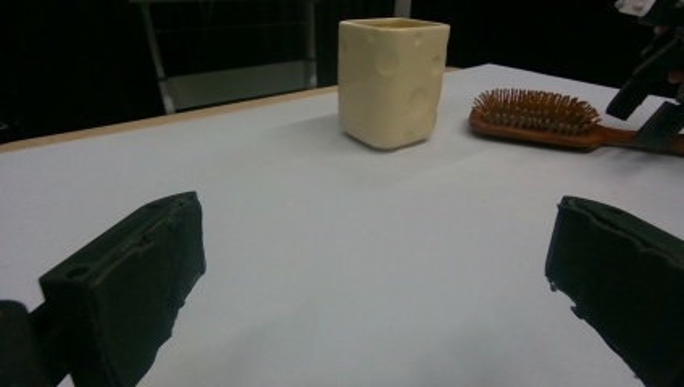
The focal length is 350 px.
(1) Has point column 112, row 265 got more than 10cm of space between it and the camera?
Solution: no
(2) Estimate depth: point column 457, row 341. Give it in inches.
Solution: 6.5in
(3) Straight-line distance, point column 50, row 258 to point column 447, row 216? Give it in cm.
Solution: 25.7cm
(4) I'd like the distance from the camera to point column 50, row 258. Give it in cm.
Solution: 21.1cm
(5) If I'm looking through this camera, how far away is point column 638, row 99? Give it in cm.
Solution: 36.5cm
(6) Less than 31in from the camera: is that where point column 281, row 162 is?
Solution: yes
